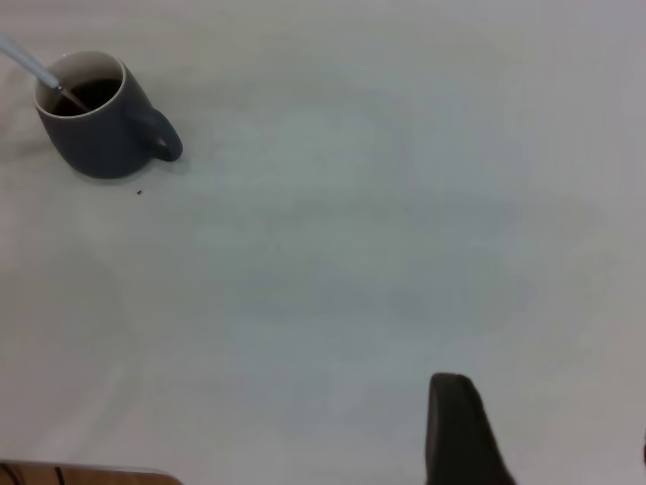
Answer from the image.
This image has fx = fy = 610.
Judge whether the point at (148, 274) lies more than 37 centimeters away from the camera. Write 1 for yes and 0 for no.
1
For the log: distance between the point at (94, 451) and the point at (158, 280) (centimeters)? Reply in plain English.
14.6 centimeters or so.
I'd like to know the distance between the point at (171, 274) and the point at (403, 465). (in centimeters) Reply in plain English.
approx 25.0 centimeters
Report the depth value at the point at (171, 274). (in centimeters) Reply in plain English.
Roughly 53.8 centimeters.
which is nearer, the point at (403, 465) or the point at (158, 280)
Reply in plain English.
The point at (403, 465) is nearer the lens.
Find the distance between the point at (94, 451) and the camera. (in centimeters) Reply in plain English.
The point at (94, 451) sits about 46.3 centimeters away.
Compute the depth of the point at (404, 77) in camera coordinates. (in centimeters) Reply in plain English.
Maybe 64.9 centimeters.
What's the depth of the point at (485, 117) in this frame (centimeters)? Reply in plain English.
Around 61.7 centimeters.
